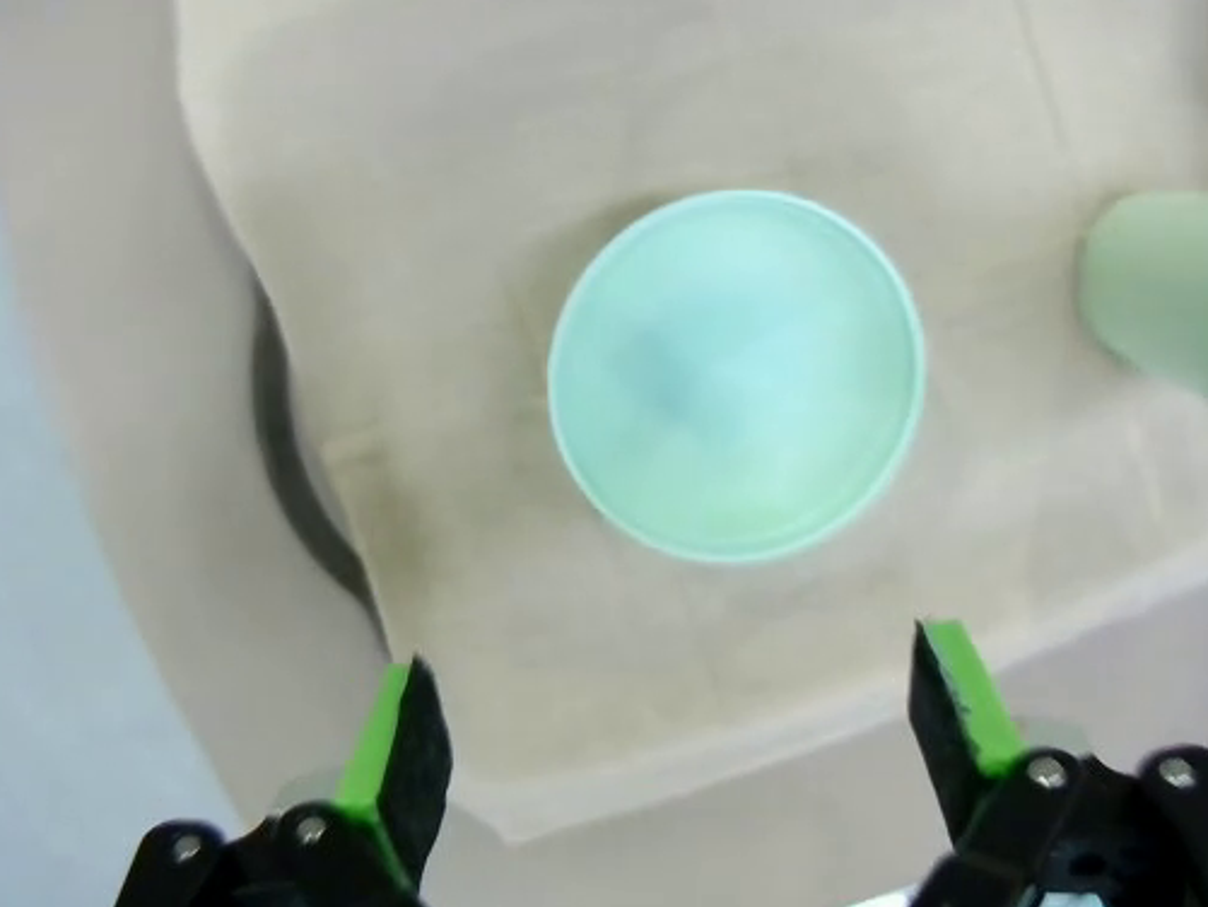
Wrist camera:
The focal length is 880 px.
How far should the jaws open to grab the mint bowl at (x=739, y=372)? I need it in cm.
11.8 cm
what is distance of the mint bowl at (x=739, y=372) to the camera
I need it in cm.
29.6 cm
